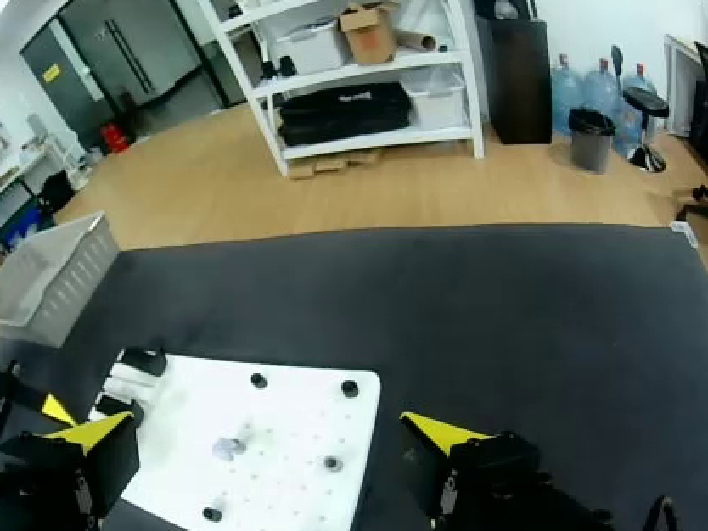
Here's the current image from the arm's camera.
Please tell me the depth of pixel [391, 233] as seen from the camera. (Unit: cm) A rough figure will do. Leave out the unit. 40
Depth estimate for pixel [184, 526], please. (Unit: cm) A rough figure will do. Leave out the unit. 20
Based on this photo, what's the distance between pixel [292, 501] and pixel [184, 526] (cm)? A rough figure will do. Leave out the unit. 10
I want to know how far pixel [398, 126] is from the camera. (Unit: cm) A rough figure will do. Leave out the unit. 187
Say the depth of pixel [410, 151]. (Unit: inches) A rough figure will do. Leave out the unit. 79
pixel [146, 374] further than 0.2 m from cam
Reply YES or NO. YES
